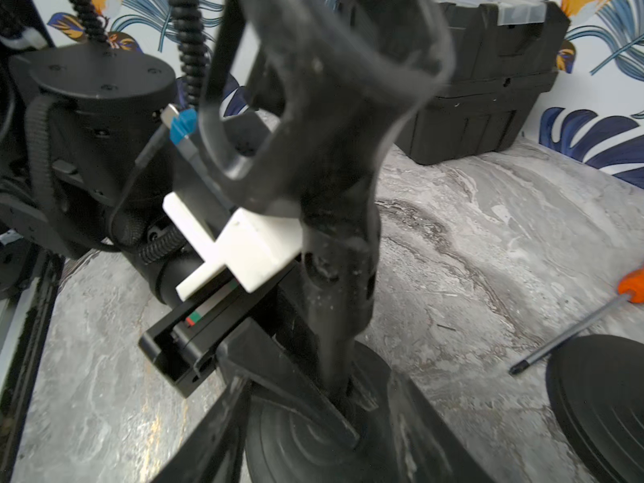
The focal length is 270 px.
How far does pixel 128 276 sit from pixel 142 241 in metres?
0.146

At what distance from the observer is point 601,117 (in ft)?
1.394

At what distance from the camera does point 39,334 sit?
0.750 feet

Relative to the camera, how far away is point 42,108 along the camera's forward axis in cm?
11.4

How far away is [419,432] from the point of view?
0.231ft

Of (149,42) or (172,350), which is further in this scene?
(149,42)

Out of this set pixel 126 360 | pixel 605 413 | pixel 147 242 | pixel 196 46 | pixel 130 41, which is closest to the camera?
pixel 196 46

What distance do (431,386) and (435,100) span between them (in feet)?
1.043

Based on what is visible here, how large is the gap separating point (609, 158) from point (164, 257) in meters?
0.631

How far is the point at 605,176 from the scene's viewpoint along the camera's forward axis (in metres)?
0.401

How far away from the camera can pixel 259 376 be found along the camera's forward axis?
12.6 centimetres

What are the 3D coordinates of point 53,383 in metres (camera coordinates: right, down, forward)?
(-0.199, 0.098, 0.202)

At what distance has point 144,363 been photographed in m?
0.212

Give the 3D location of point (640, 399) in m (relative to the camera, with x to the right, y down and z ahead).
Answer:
(0.215, 0.099, 0.184)

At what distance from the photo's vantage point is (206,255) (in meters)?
0.102

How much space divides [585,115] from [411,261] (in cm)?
43.1

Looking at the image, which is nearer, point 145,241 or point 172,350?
point 172,350

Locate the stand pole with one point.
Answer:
(336, 285)
